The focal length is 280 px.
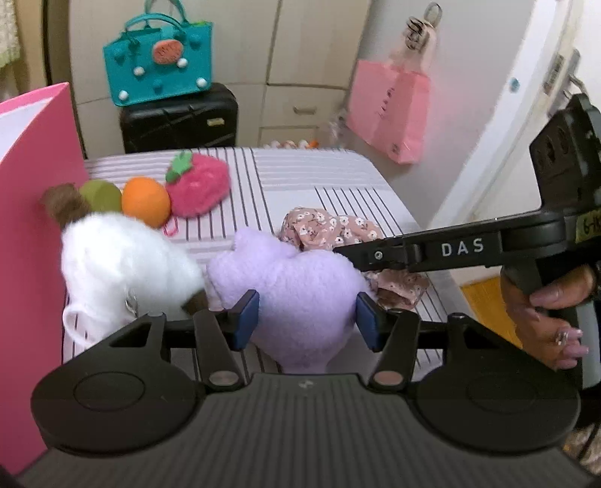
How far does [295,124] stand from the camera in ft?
3.483

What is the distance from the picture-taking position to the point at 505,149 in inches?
21.70

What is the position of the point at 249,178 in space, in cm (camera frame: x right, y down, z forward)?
(-5.3, -5.2, 26.9)

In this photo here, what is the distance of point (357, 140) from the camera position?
3.155 feet

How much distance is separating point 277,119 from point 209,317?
103.2 cm

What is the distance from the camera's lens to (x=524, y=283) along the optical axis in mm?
119

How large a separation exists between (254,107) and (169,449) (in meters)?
1.044

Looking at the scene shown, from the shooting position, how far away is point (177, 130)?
67.0cm

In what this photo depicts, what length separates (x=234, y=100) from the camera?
72.0cm

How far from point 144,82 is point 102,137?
13.33 inches

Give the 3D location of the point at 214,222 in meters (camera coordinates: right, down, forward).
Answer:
(-0.073, -0.008, 0.220)

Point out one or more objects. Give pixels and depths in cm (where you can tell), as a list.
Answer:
- strawberry plush [199, 188]: 20.1 cm
- pink box [34, 188]
- lilac plush [297, 278]: 12.8 cm
- striped table cover [319, 176]: 29.6 cm
- white plush toy [124, 263]: 10.4 cm

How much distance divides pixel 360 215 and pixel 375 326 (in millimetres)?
175

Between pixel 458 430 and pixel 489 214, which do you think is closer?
pixel 458 430

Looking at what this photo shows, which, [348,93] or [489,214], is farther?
[348,93]

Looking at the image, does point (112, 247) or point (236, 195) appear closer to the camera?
point (112, 247)

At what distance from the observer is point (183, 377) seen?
5.7cm

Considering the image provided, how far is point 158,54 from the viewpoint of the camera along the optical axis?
510mm
